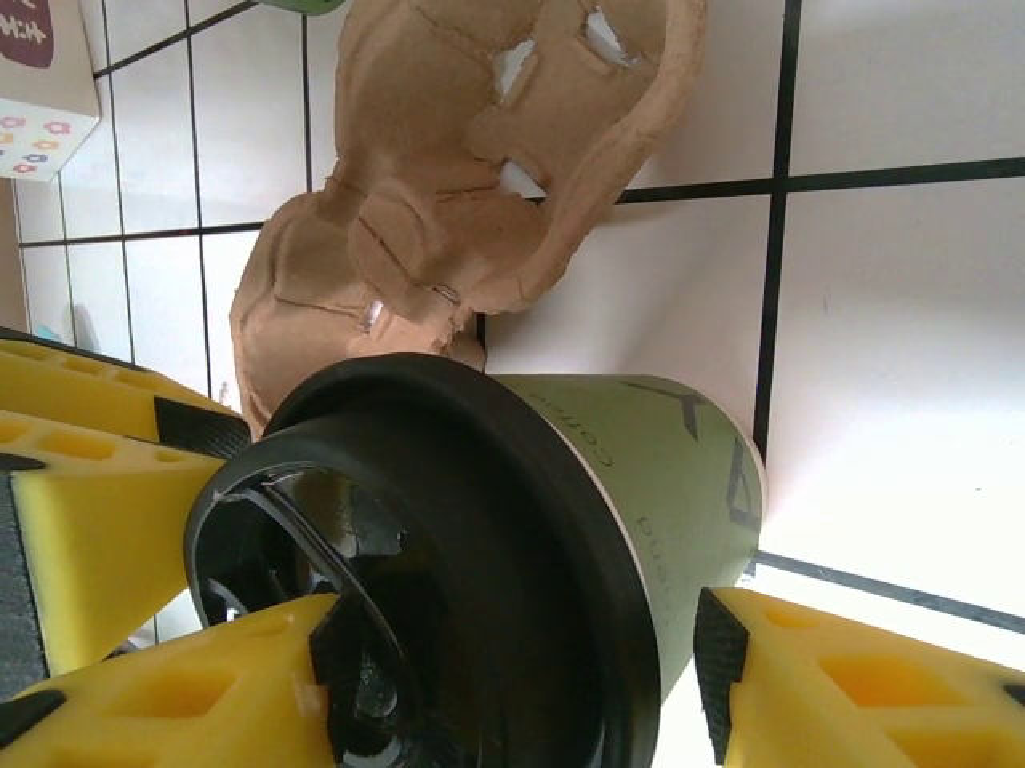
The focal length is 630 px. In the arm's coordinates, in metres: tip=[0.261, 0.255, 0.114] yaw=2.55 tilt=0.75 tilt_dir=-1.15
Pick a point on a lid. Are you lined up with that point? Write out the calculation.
Lid: at (481, 528)
Spot straight below the gripper: (526, 623)
Gap right in the image ≈ 0.004 m
Gap up in the image ≈ 0.018 m
Image right, in the arm's axes = (cos(yaw), sin(yaw)) = (cos(2.55), sin(2.55)) = (-0.830, 0.558)
Image up, in the arm's axes = (-sin(yaw), cos(yaw)) = (-0.558, -0.830)
Move = gap right × image right + gap up × image up = 0.004 × (-0.830, 0.558) + 0.018 × (-0.558, -0.830) = (-0.013, -0.013) m
New position = tip + move = (0.261, 0.255) + (-0.013, -0.013) = (0.248, 0.242) m
Length of the move = √((-0.013)² + (-0.013)²) = 0.018 m
Lined up (within 0.02 m)? 0.018 < 0.02, so yes
